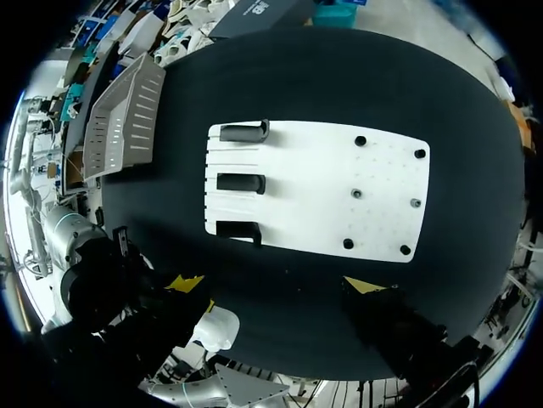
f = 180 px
**what is distance of the spot at (x=155, y=199) to the camera
Report lengths in cm. Just the number.**
29.1

**what is distance of the spot at (x=181, y=136) to the camera
Report lengths in cm. Just the number.**
25.0

**what is distance of the pegs at (x=415, y=203) to the camera
Report lengths in cm. Just the number.**
16.4

**what is distance of the spot at (x=251, y=108) to the camera
Report lengths in cm. Just the number.**
21.1

**what is distance of the spot at (x=314, y=330) to the camera
Report lengths in cm. Just the number.**
25.2

**what is distance of the spot at (x=265, y=316) to the camera
Report lengths in cm. Just the number.**
27.1

**the depth at the spot at (x=216, y=195), in cm? Just the number.**
24.0

